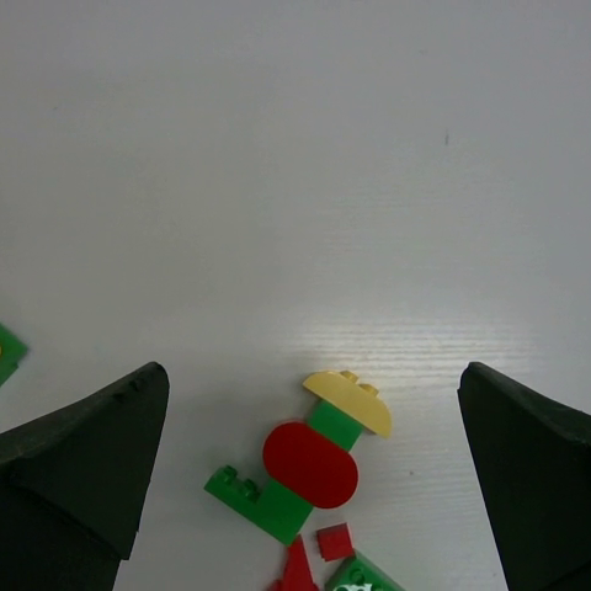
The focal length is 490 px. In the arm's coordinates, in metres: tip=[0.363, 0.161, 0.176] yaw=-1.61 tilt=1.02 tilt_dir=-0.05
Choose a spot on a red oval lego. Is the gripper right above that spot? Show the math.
Red oval lego: pixel (303, 461)
Spot straight below the gripper: (310, 381)
Error right in the picture ≈ -0.005 m
Error up in the picture ≈ -0.048 m
Picture right, in the arm's axes = (cos(yaw), sin(yaw)) = (cos(-1.61), sin(-1.61)) = (-0.039, -0.999)
Picture up, in the arm's axes = (-sin(yaw), cos(yaw)) = (0.999, -0.039)
Move = error right × picture right + error up × picture up = -0.005 × (-0.039, -0.999) + (-0.048) × (0.999, -0.039) = (-0.048, 0.007) m
New position = tip + move = (0.363, 0.161) + (-0.048, 0.007) = (0.315, 0.168) m
Distance to move = √((-0.048)² + 0.007²) = 0.049 m
Lined up (within 0.02 m)? 0.049 ≥ 0.02, so no
